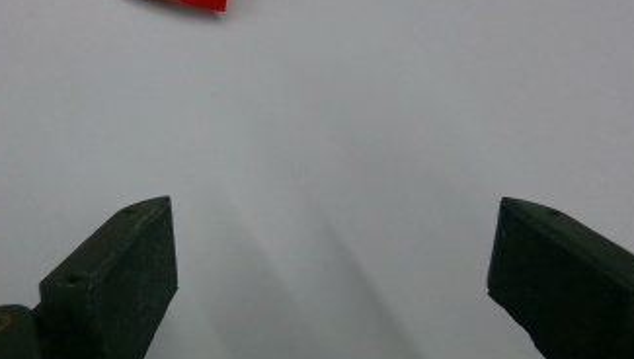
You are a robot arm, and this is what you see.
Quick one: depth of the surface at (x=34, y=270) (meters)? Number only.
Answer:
0.111
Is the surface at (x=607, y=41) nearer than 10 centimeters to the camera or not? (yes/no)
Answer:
No.
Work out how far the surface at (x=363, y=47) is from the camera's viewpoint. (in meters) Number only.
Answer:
0.191
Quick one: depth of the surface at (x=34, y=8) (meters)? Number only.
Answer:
0.153
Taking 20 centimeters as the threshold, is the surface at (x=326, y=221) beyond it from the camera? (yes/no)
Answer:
No.
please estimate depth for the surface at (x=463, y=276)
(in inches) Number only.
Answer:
5.9
